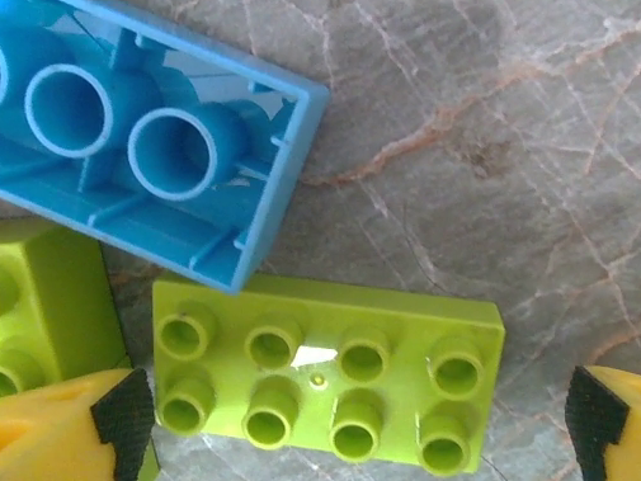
Prompt: After a 90-degree counterclockwise rotation of the image, is the overturned long brick at (x=112, y=145) positioned above or below the flat yellow-green plastic brick at (x=325, y=391)?
Response: below

Prompt: If this photo were flipped upside down, would the flat yellow-green plastic brick at (x=325, y=391) appear above the overturned long brick at (x=112, y=145)?
Response: yes

Prompt: With the camera turned upside down around its lens axis, which side of the overturned long brick at (x=112, y=145) would the flat yellow-green plastic brick at (x=325, y=391) be on, left or right?
Response: left

